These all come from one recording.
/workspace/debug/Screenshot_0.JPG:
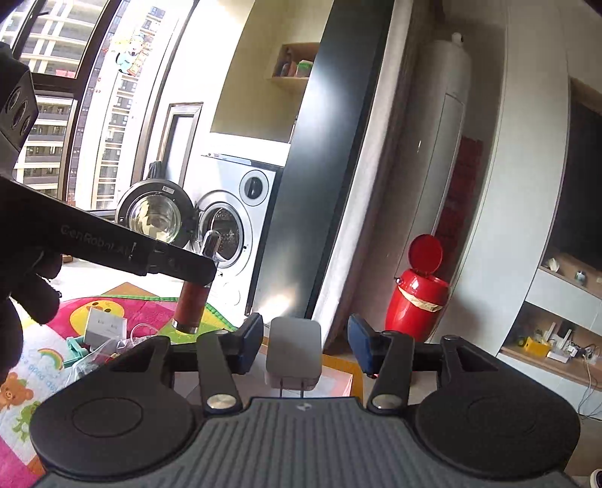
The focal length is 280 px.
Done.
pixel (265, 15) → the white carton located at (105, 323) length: 214 cm
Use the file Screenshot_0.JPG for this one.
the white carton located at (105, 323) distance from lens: 34 cm
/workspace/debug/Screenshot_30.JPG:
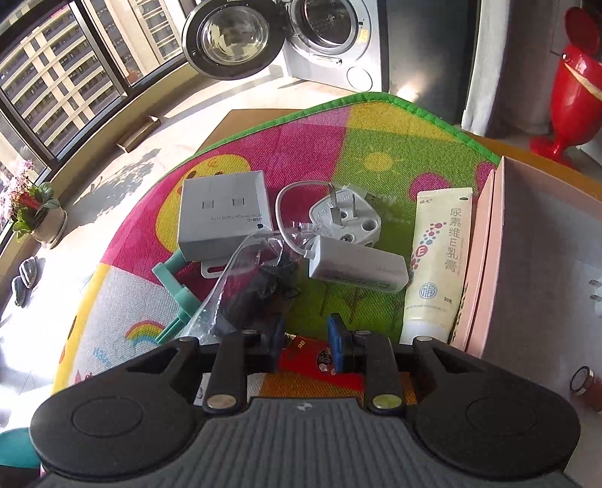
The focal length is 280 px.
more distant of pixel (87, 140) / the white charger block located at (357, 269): pixel (87, 140)
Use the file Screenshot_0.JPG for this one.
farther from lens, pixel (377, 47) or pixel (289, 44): pixel (289, 44)
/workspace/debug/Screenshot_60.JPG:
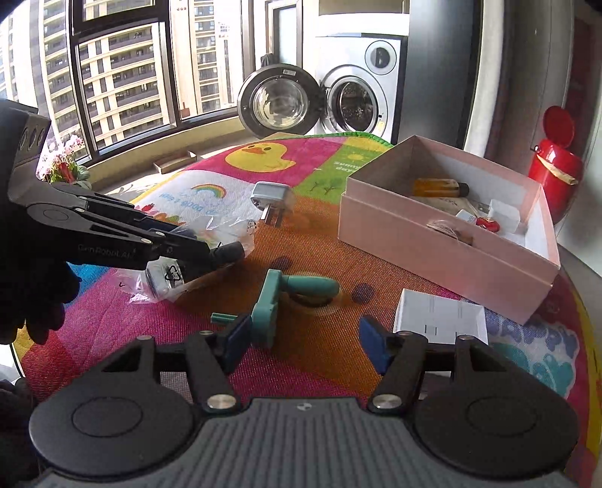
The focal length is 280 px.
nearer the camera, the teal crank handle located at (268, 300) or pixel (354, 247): the teal crank handle located at (268, 300)
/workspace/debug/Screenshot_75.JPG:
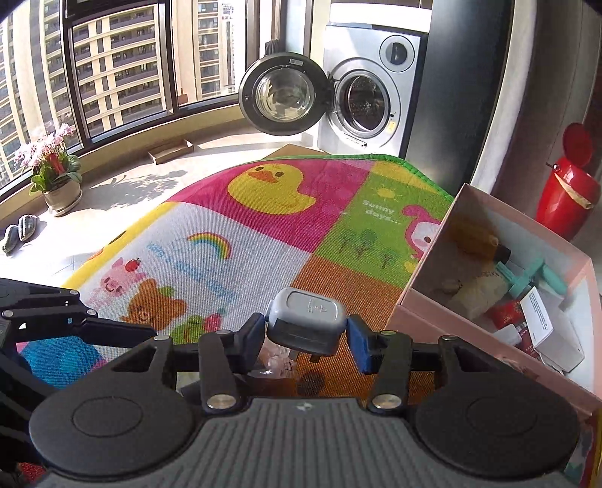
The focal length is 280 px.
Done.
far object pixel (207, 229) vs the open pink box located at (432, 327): pixel (207, 229)
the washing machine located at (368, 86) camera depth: 125 cm
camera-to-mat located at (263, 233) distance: 30 cm
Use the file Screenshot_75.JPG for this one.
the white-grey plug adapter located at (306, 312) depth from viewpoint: 13 cm
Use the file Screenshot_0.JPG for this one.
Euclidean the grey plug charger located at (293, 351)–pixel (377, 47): 136 cm
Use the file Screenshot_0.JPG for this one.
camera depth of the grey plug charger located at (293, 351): 12 cm
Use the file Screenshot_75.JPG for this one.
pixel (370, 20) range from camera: 98 cm
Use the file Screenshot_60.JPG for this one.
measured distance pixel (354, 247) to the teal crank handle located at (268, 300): 12 cm
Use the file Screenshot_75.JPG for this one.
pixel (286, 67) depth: 125 cm
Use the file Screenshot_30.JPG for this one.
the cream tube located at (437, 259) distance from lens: 16 cm
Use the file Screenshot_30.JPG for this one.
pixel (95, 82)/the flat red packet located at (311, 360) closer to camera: the flat red packet located at (311, 360)
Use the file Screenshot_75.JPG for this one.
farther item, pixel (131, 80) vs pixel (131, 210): pixel (131, 80)
